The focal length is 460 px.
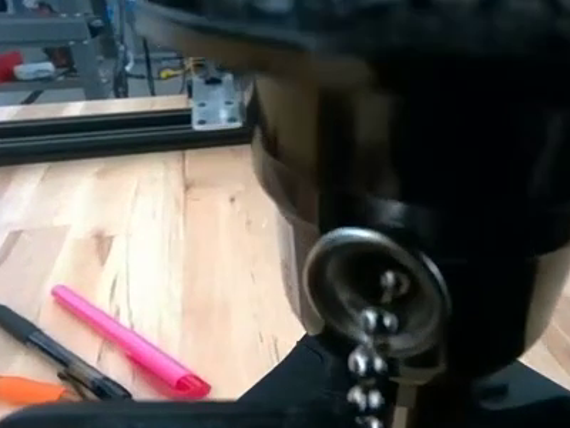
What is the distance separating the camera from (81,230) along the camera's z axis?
1.234 ft

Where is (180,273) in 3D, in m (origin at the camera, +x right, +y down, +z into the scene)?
(-0.070, 0.041, 0.325)

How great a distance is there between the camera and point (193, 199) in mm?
407

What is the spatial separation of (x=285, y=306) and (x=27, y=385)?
14.0 cm

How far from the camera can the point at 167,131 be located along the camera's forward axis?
1.602 ft

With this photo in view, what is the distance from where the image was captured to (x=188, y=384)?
24.0 cm

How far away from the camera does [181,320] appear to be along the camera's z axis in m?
0.29

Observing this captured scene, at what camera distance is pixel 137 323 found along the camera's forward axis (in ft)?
0.94

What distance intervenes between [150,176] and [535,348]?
348 mm

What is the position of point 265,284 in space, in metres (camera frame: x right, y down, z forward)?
(-0.012, 0.047, 0.309)

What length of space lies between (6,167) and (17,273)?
0.18 metres

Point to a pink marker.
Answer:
[128, 341]

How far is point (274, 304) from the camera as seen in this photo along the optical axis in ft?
0.96

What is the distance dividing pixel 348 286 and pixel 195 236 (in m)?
0.31

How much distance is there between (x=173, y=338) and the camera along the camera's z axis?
0.905 ft

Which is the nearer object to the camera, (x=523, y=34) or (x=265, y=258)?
(x=523, y=34)

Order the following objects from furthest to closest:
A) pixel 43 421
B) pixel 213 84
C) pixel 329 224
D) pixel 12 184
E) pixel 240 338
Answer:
pixel 213 84 → pixel 12 184 → pixel 240 338 → pixel 329 224 → pixel 43 421

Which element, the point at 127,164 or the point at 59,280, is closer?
the point at 59,280
